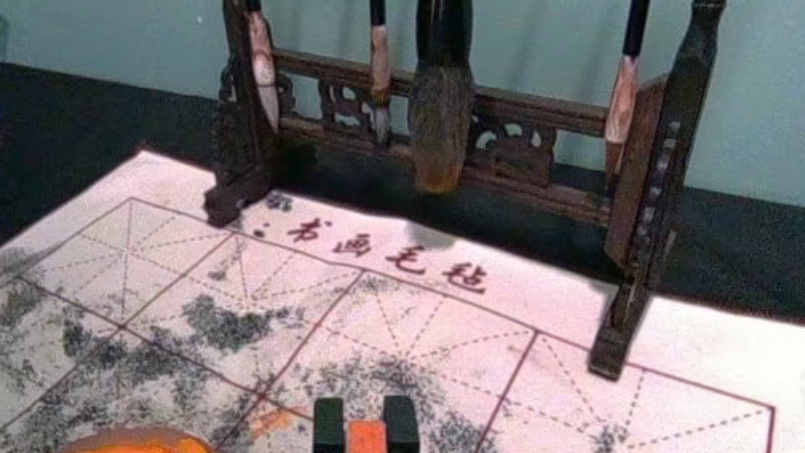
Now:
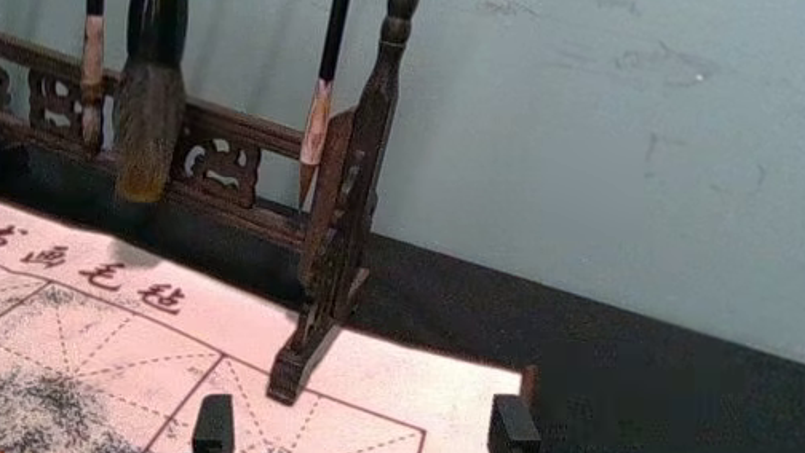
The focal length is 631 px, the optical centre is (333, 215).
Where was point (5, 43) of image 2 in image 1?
[296, 60]
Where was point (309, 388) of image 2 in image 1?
[630, 362]
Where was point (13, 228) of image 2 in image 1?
[319, 221]
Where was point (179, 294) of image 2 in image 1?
[481, 272]
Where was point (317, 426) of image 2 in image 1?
[647, 402]
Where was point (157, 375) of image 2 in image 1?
[480, 355]
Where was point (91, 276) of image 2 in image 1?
[398, 261]
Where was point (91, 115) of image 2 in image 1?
[383, 116]
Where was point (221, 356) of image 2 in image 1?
[535, 333]
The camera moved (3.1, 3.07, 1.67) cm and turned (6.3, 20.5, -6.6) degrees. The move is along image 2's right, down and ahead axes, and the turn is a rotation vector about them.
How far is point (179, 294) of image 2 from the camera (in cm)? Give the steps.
In image 1: (481, 272)
Lens distortion: small
With the camera's turn undone = (481, 272) rotated by (-6.3, -20.5, 6.6) degrees = (241, 346)
Parallax in x = 241 - 179 = 62 px
Pixels from centre = 241 - 333 = -92 px
Depth = (focal length · move right - pixels from centre · move ahead) / parallax = (631 · 3.1 - (-92) · 1.67) / 62 = (1956.1 - (-153.64)) / 62 = 2109.74 / 62 = 34.0 cm
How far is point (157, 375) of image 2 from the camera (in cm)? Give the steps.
In image 1: (480, 355)
Lens distortion: small
With the camera's turn undone = (480, 355) rotated by (-6.3, -20.5, 6.6) degrees = (231, 431)
Parallax in x = 231 - 157 = 74 px
Pixels from centre = 231 - 333 = -102 px
Depth = (focal length · move right - pixels from centre · move ahead) / parallax = (631 · 3.1 - (-102) · 1.67) / 74 = (1956.1 - (-170.34)) / 74 = 2126.44 / 74 = 28.7 cm
